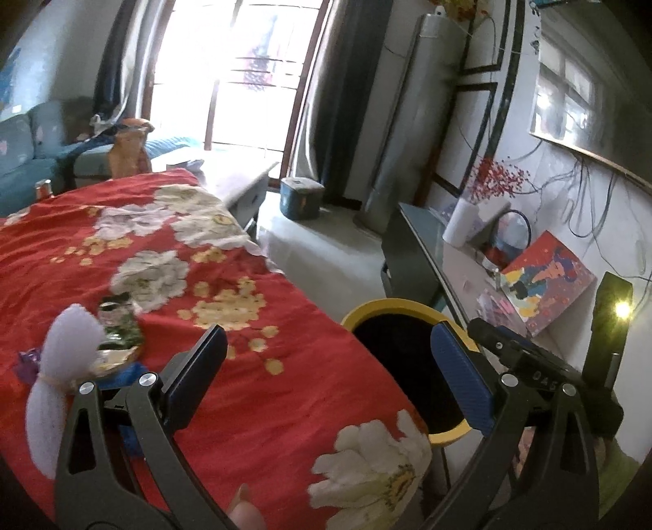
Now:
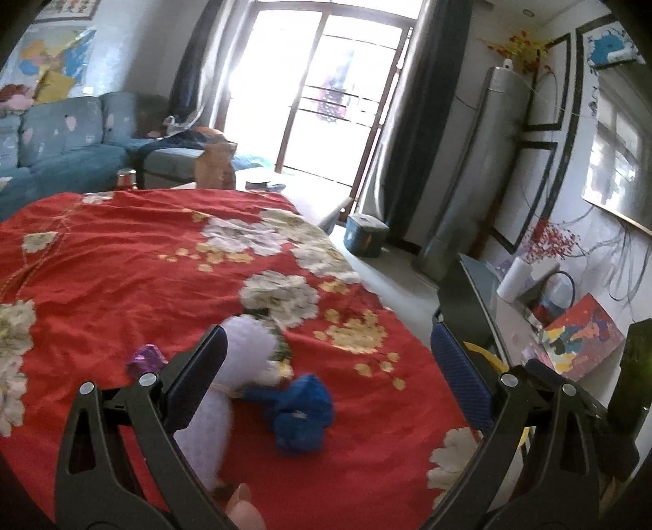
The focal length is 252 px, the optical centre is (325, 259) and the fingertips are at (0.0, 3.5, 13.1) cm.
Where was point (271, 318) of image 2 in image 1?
[130, 302]
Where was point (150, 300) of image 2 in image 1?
[38, 305]
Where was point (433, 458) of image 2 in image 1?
[317, 468]
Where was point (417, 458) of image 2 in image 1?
[295, 468]
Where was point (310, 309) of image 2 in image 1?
[178, 286]
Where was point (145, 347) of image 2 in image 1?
[30, 351]
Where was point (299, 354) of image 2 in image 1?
[152, 340]
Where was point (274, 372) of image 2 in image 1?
[106, 362]
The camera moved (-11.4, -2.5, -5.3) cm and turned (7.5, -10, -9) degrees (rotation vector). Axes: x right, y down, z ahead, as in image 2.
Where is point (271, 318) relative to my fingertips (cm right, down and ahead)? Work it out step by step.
In image 1: (130, 302)
Lens distortion: too large to triangulate
Depth by eye ≈ 28.5 cm
Right of the camera ≈ -6.4 cm
Down from the camera ≈ 6.9 cm
Offset = (right, down, depth) - fingertips = (-6.4, 6.9, 28.5) - (0.0, 3.5, 13.1) = (-6.4, 3.4, 15.4) cm
Between the fingers? no
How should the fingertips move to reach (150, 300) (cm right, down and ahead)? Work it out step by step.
In image 1: (38, 305)
Lens distortion: too large to triangulate
Depth by eye ≈ 25.2 cm
Right of the camera ≈ -21.6 cm
Down from the camera ≈ 5.0 cm
Offset = (right, down, depth) - fingertips = (-21.6, 5.0, 25.2) - (0.0, 3.5, 13.1) = (-21.6, 1.5, 12.1) cm
Between the fingers? no
